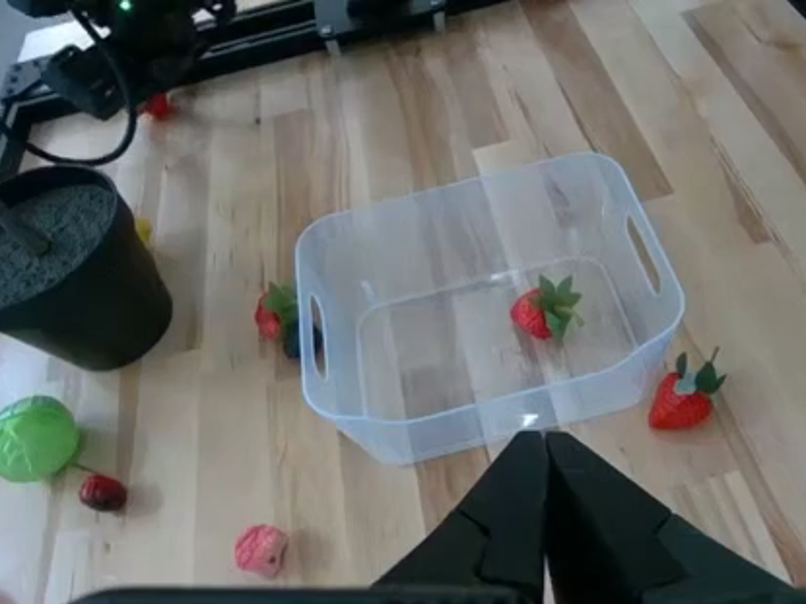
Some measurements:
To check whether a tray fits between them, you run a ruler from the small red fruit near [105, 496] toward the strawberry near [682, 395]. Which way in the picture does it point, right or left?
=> right
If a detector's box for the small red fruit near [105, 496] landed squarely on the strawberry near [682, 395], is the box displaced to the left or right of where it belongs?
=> right
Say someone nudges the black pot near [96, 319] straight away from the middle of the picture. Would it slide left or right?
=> left
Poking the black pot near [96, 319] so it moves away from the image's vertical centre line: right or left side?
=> right
